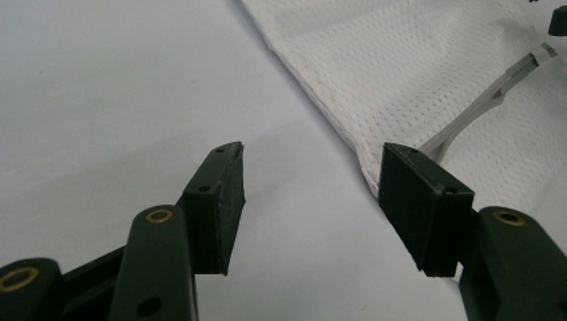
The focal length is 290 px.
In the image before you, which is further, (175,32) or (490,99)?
(490,99)

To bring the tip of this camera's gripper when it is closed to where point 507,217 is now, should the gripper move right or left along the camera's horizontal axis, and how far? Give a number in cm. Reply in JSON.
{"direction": "right", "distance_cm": 4.2}

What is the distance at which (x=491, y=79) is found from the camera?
23.1cm

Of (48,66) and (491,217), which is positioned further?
(48,66)

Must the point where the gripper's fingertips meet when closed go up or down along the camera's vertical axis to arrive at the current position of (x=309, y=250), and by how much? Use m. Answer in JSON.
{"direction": "down", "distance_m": 0.038}

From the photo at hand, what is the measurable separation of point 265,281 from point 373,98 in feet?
0.436

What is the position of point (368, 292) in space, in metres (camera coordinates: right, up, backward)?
(0.043, -0.066, -0.143)

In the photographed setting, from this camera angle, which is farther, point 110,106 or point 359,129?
point 359,129

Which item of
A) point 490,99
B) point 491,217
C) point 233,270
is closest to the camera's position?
point 491,217

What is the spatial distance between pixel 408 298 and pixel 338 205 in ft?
0.194

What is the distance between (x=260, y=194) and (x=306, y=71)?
0.282ft

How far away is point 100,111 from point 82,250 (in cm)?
6.4

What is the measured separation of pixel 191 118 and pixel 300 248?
85 millimetres

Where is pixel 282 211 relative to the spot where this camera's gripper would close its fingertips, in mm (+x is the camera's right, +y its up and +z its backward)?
(-10, -19, -33)

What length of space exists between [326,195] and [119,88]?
0.391ft

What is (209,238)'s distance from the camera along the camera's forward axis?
0.073m

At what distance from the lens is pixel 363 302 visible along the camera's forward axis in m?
0.140

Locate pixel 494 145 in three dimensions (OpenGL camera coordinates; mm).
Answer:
(159, 11, -215)

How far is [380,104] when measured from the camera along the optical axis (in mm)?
191

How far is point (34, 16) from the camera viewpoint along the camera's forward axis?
144mm

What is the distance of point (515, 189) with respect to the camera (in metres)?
0.205

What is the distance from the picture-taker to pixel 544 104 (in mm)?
258

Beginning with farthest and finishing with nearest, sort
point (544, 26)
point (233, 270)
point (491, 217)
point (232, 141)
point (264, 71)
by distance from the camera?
point (544, 26)
point (264, 71)
point (232, 141)
point (233, 270)
point (491, 217)

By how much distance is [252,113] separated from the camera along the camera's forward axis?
161mm

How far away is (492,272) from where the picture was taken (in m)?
0.054

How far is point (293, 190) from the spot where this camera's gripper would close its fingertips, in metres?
0.041

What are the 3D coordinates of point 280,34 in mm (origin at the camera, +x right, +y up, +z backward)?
(-1, 81, -186)
